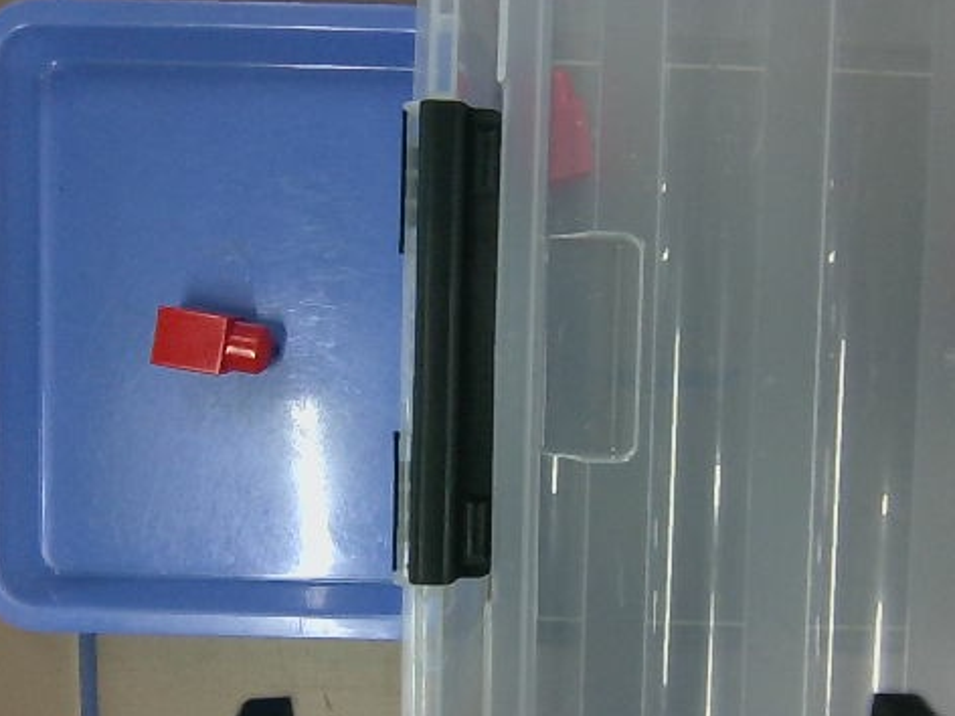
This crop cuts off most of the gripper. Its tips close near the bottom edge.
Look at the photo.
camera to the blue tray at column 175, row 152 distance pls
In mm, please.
512 mm
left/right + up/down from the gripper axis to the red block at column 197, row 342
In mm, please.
left 178 mm and up 36 mm
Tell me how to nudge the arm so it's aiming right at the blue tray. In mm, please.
left 199 mm and up 137 mm
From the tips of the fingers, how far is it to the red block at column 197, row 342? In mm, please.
378 mm
